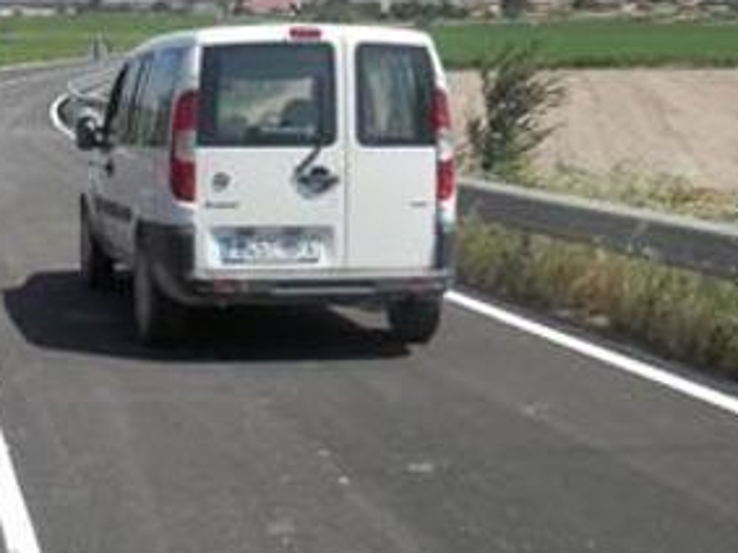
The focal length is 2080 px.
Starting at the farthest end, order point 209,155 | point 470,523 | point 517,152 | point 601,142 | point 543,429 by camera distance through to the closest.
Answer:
1. point 601,142
2. point 517,152
3. point 209,155
4. point 543,429
5. point 470,523

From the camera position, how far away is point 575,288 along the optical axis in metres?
14.2

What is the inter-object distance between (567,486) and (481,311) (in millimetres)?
5785

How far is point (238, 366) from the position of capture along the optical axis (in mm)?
11690

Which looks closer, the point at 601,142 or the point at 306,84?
the point at 306,84

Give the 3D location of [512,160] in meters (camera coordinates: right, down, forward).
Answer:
(1.45, -1.20, 21.67)

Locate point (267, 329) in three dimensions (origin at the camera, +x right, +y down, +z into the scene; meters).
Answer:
(-0.65, 0.34, 13.30)

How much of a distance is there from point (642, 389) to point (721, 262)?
1566 mm

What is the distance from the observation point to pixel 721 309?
39.5 ft

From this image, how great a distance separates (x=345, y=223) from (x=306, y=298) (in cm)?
50

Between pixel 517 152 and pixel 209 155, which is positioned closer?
pixel 209 155

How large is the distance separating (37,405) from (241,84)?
9.33ft

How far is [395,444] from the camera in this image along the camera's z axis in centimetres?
927

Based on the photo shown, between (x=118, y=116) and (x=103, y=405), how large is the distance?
4576mm

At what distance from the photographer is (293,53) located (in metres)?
12.2

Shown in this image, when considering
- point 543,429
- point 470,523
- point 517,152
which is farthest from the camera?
point 517,152

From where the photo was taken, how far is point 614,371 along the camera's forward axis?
11.4m

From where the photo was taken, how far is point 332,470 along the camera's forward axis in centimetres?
868

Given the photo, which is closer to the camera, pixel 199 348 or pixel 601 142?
pixel 199 348

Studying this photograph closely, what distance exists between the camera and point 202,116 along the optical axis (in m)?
12.1

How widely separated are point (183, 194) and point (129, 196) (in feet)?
4.63

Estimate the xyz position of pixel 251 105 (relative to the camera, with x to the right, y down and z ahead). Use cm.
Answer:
(-68, -100, 1216)

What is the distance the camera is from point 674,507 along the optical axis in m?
8.07
